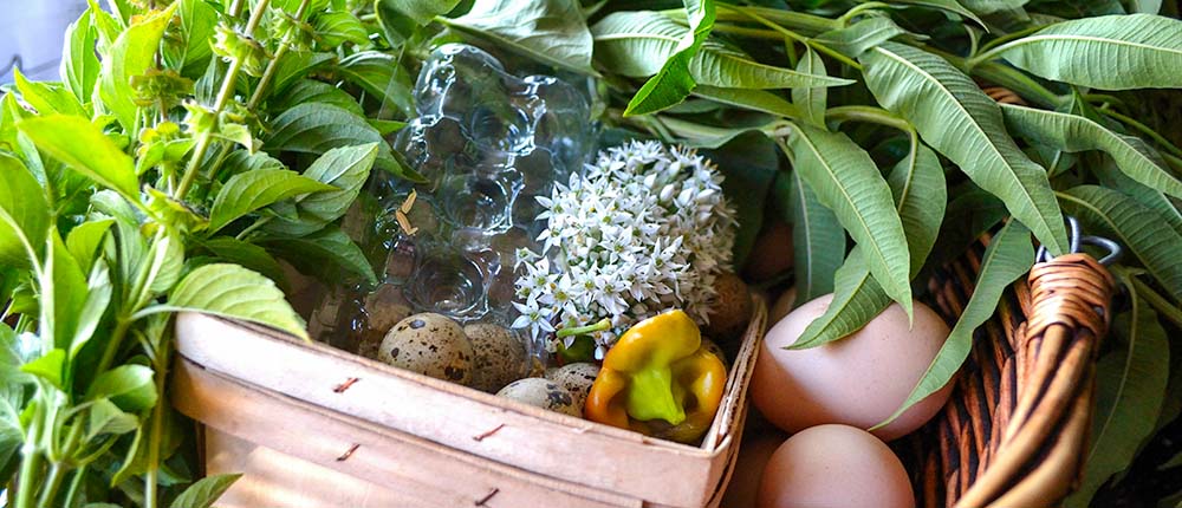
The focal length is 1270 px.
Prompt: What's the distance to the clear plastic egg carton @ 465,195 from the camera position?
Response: 42.2cm

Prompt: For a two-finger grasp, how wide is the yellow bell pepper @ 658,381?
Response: 4.3cm

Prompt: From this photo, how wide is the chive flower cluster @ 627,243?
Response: 6.1cm

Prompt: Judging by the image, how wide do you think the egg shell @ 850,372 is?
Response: 4.2cm

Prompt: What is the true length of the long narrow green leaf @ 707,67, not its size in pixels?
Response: 8.9cm

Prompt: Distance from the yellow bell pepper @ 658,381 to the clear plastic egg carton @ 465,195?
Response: 9.4cm

